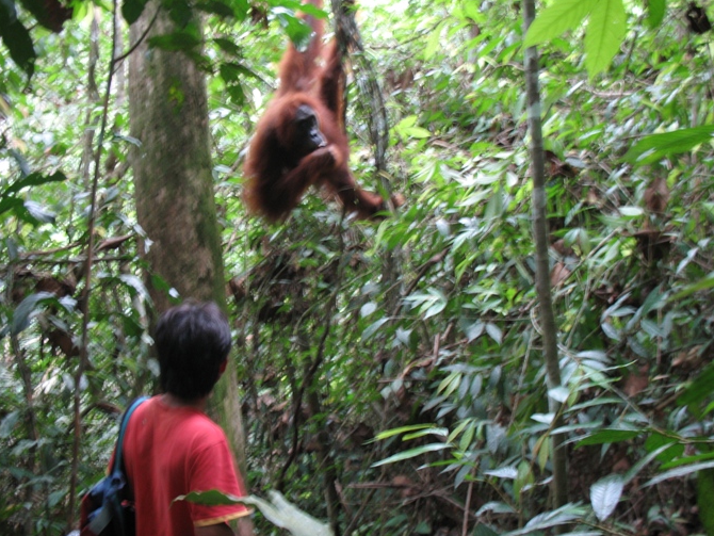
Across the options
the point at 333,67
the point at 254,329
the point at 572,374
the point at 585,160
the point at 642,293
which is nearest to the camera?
the point at 572,374

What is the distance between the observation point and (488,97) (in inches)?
103

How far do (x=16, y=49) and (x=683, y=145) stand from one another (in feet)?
4.09

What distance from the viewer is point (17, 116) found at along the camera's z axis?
3.21 meters

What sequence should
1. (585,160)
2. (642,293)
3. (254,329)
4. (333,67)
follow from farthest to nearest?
(333,67) > (254,329) > (585,160) > (642,293)

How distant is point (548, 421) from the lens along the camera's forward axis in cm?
147

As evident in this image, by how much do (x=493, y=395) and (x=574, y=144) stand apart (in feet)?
2.94

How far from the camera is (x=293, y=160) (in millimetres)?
4187

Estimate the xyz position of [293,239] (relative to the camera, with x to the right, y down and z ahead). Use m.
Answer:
(-0.29, -0.13, 3.31)

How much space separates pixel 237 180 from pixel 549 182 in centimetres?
167

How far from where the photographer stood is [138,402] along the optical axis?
6.08 ft

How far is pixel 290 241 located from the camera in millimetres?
3327

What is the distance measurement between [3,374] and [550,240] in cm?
234

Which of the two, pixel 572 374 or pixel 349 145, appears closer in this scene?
pixel 572 374

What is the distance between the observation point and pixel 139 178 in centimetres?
237

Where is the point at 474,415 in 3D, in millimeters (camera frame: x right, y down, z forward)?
(345, 431, 2097)

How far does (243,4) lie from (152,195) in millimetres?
808

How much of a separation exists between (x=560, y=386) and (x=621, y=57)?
1.85 m

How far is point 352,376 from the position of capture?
303cm

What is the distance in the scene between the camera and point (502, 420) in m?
2.15

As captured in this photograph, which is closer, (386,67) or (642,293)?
(642,293)

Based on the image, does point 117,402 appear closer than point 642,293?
No

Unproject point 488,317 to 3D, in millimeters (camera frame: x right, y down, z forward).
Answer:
(426, 158, 2313)
